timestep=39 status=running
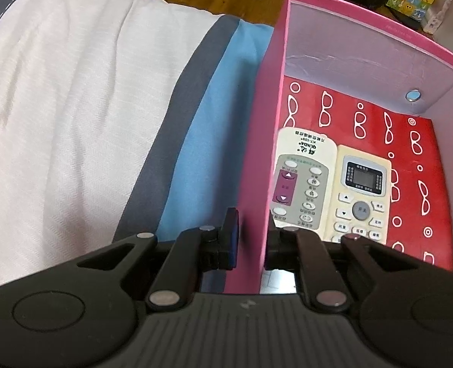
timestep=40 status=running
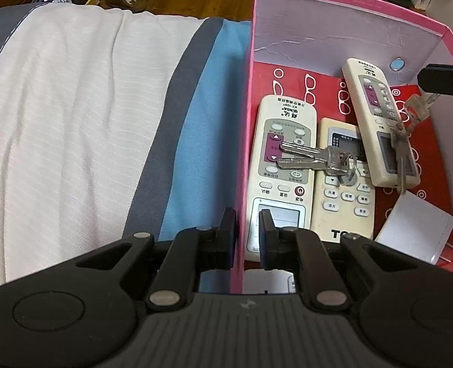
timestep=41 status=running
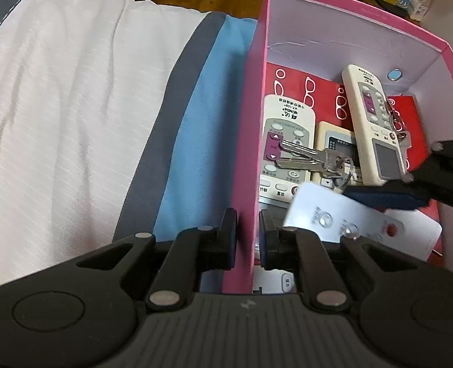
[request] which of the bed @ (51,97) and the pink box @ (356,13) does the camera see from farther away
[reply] the bed
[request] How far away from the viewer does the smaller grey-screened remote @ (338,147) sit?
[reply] 0.239 metres
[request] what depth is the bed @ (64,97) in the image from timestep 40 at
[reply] 0.263 metres
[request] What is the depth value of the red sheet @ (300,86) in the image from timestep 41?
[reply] 0.260 metres
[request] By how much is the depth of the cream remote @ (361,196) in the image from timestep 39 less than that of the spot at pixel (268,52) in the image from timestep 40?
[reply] 0.045 metres
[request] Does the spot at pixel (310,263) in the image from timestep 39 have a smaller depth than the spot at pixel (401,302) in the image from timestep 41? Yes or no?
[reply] no
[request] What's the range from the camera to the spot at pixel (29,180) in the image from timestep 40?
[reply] 0.228 metres
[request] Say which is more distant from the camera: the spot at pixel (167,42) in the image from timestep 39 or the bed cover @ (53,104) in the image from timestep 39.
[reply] the spot at pixel (167,42) in the image from timestep 39
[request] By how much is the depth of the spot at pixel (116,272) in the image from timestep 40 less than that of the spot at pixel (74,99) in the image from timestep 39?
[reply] 0.155 metres
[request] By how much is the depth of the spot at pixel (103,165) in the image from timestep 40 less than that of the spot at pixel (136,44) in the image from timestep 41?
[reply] 0.046 metres
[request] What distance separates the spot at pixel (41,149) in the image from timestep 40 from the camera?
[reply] 0.239 metres
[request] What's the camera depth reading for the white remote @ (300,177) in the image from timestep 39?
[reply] 0.207 metres
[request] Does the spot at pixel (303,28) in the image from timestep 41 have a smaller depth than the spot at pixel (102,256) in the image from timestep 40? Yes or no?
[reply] no
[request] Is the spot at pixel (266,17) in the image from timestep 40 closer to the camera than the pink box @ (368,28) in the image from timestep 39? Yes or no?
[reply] no
